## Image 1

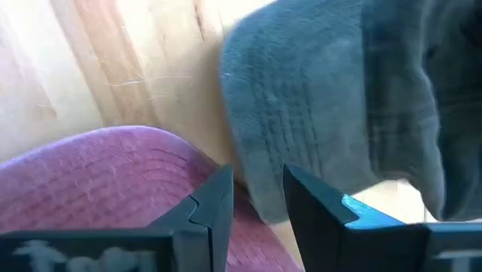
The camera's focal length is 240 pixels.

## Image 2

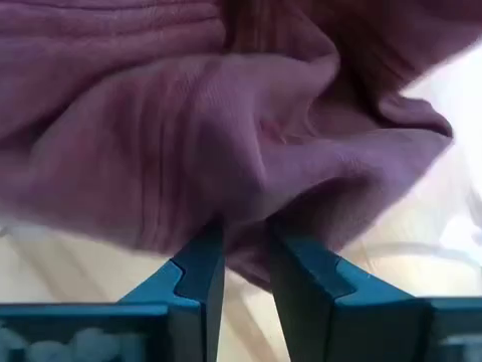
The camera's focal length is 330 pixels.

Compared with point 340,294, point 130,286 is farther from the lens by 0.139 m.
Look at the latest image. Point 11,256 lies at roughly 0.182 m from the camera.
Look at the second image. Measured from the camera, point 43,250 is 0.185 m away.
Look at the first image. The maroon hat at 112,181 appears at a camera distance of 0.100 m.
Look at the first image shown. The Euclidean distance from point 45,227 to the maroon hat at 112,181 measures 0.026 m.
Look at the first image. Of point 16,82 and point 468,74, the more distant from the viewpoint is point 468,74.
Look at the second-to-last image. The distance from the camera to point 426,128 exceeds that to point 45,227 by 0.040 m.
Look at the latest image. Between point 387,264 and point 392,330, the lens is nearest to point 392,330.
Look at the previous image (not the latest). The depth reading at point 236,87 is 0.119 m.
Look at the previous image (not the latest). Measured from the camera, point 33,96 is 0.111 m away.
